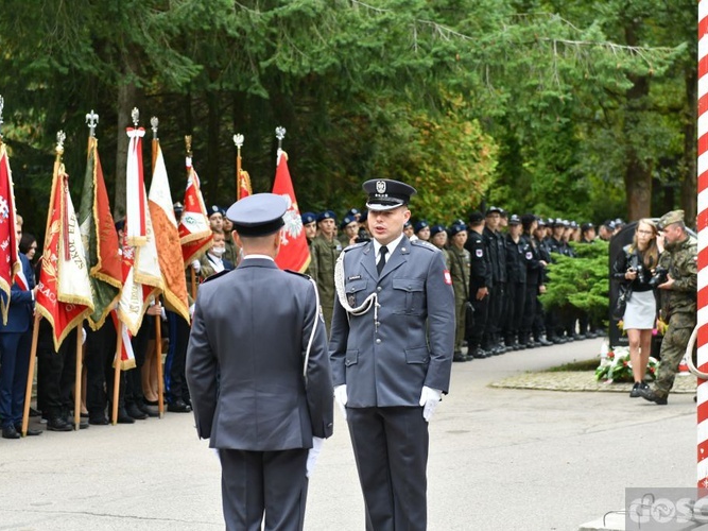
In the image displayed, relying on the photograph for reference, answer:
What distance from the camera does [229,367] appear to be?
19.3 feet

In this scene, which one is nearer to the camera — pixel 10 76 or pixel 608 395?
pixel 608 395

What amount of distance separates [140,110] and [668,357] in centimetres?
936

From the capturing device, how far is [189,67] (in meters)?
16.1

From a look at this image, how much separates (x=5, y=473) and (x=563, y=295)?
10089mm

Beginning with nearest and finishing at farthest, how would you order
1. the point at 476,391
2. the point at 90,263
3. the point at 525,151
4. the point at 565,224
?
the point at 90,263 → the point at 476,391 → the point at 565,224 → the point at 525,151

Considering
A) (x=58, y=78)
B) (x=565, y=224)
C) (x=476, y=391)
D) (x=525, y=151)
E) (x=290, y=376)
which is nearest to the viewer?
(x=290, y=376)

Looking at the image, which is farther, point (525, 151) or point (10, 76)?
point (525, 151)

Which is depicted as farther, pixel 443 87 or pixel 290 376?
pixel 443 87

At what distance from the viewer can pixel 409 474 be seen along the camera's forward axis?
6.75 metres

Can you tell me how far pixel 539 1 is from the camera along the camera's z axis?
80.1 feet

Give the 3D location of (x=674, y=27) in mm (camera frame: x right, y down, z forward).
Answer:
(6512, -4841, 27358)

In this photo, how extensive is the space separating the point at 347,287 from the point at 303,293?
1225 millimetres

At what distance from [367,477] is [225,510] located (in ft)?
3.67

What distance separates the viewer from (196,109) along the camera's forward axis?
870 inches

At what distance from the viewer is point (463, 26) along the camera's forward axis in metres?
17.2

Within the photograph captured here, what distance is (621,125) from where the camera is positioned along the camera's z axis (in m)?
29.9

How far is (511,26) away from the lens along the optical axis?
17.4 metres

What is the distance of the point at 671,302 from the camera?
43.5 feet

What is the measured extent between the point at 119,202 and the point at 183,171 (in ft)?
13.4

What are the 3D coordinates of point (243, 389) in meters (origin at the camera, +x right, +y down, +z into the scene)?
(-0.48, 0.54, 5.87)

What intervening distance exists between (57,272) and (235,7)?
16.6 feet

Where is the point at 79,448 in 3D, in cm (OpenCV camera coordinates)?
(-230, 154, 1132)
